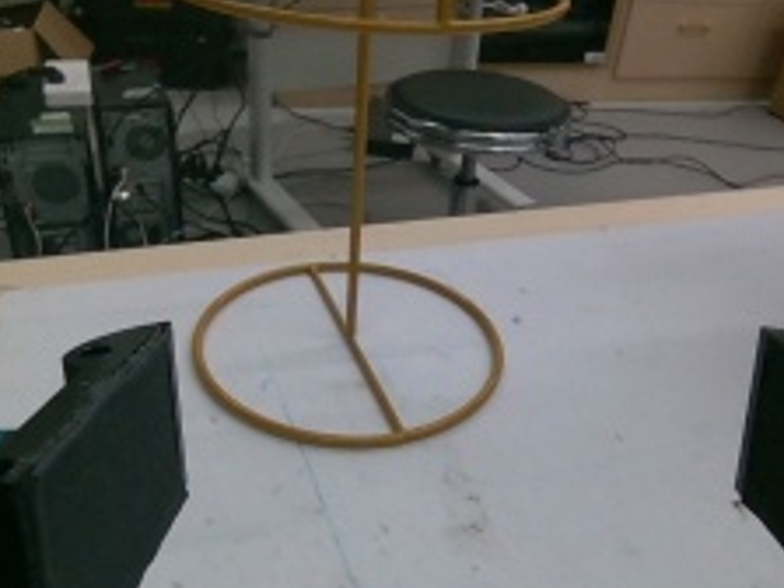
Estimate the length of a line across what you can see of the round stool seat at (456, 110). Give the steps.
Actual size ≈ 30.2 cm
Edges: (390, 110), (568, 110)
Size in the image = 568 - 390 = 178 px
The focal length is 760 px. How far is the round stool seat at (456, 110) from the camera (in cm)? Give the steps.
Distance from the camera = focal length × actual size / size in the image = 760 × 30.2 / 178 = 128.9 cm
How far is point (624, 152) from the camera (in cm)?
258.0
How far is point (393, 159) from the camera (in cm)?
240.2
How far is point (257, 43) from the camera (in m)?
1.791
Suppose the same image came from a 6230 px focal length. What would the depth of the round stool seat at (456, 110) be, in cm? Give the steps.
Distance from the camera = focal length × actual size / size in the image = 6230 × 30.2 / 178 = 1057.0 cm
